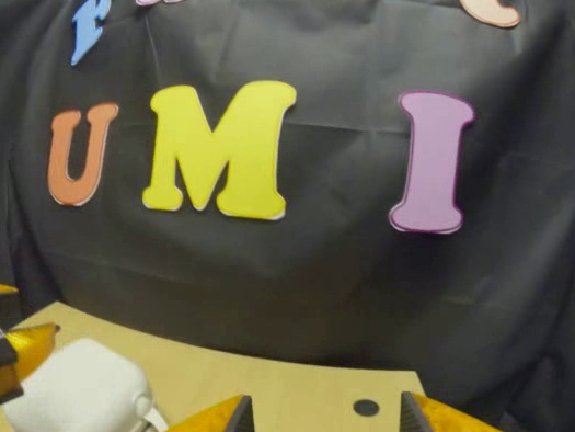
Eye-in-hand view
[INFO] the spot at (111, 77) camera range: 76.8 centimeters
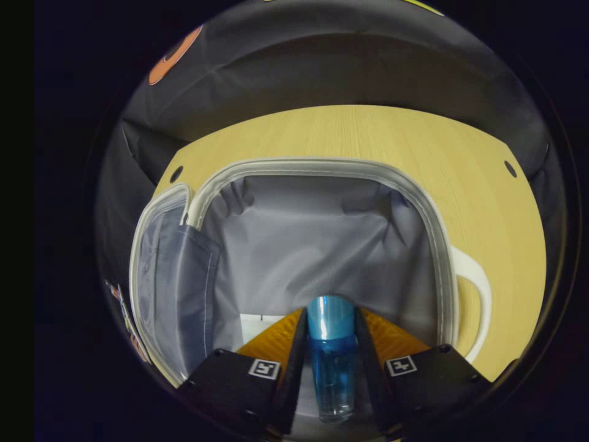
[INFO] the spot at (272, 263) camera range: 19.8 centimeters
